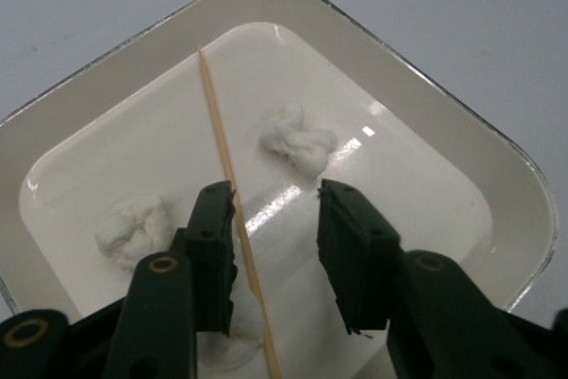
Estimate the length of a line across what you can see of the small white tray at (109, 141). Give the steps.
Physical size ≈ 17.8 cm
Edge pixels: (8, 117), (551, 249)
Apparent size = √((551 − 8)² + (249 − 117)²) = 559 px
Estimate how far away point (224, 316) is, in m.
0.075
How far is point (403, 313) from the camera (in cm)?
6.4
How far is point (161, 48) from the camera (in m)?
0.138
